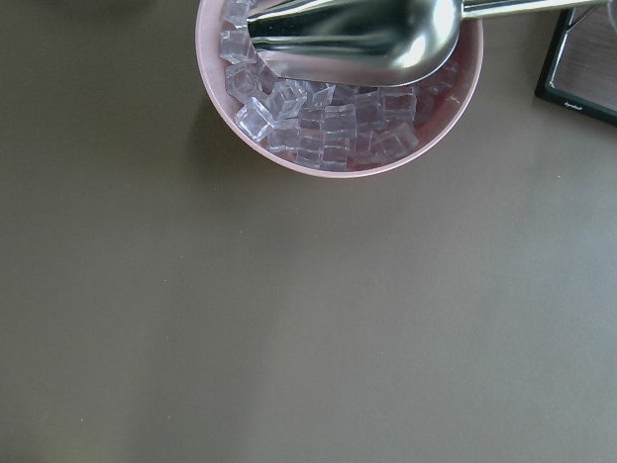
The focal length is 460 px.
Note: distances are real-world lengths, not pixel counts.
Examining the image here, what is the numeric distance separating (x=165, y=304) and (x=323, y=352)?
0.139m

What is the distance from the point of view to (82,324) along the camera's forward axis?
38.6 centimetres

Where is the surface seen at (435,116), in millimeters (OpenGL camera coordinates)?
(93, 85, -336)

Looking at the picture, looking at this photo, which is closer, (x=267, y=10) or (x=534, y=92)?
(x=267, y=10)

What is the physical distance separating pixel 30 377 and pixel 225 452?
17.4 cm

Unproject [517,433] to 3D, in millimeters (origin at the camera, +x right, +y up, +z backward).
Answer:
(175, -170, -383)

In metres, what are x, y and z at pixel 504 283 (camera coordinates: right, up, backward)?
(0.169, -0.045, -0.395)

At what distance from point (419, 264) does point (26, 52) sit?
395 mm

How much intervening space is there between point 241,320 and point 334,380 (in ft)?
0.306

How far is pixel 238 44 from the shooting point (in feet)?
1.110

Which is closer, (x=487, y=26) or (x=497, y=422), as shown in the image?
(x=497, y=422)

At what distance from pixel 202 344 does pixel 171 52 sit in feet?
0.847

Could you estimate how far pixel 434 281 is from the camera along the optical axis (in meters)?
0.394

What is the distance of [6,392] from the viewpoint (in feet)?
1.247

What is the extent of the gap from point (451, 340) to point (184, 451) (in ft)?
0.788

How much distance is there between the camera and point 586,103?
0.399 meters

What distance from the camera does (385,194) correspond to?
400 mm

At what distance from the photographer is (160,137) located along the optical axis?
0.402 meters

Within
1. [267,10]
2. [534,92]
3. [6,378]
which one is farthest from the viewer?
[534,92]

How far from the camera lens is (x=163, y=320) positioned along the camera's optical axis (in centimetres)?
38.7

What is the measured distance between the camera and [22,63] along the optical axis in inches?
15.98

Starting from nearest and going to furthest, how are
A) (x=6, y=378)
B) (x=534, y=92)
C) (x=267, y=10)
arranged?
(x=267, y=10)
(x=6, y=378)
(x=534, y=92)

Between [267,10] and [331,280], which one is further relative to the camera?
[331,280]
